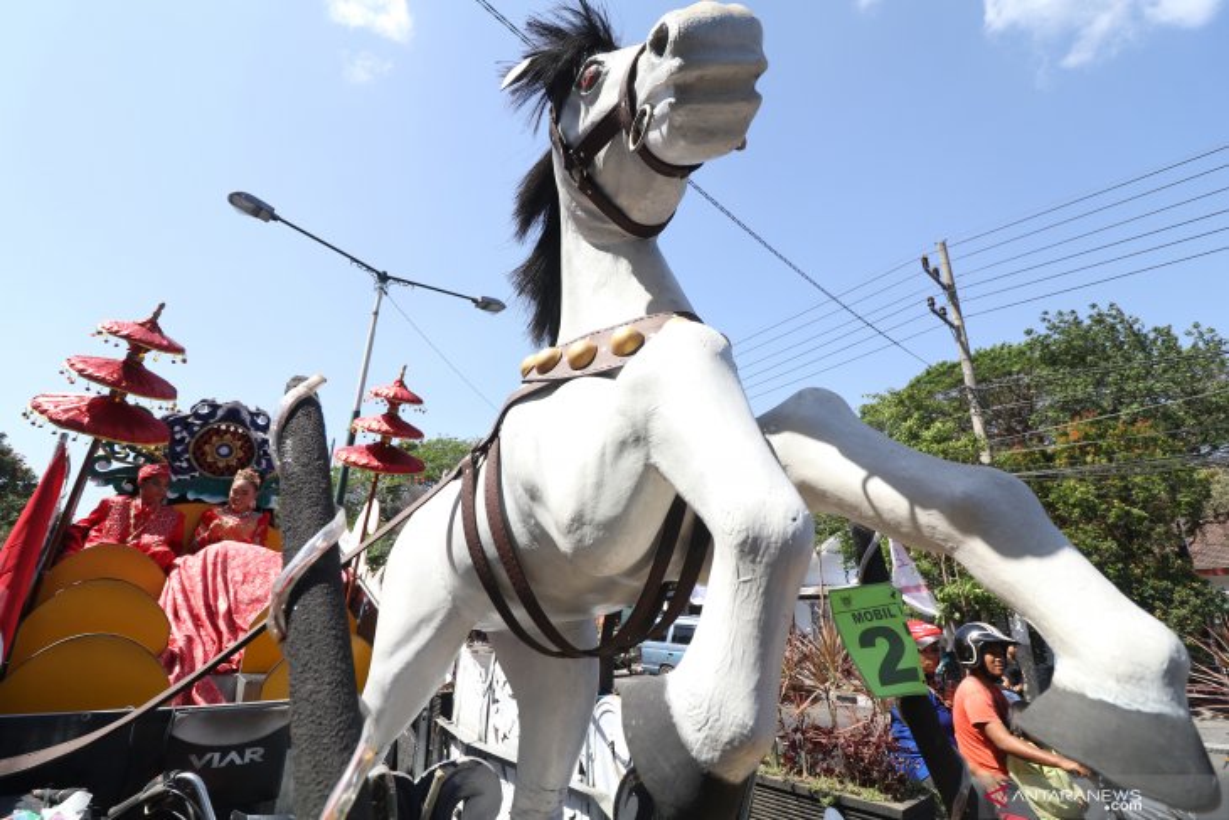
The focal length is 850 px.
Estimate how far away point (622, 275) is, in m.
2.476
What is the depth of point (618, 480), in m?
2.062
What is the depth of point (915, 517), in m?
2.045
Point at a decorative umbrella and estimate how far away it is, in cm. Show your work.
Position in the image: (110, 401)
Opposite edges: (49, 556), (164, 303)
Apparent span = sqrt((164 - 49)^2 + (556 - 303)^2) = 278 px
Actual span: about 160.5 cm
Depth = focal length * actual span / apparent span = 850 * 160.5 / 278 = 490.7 cm
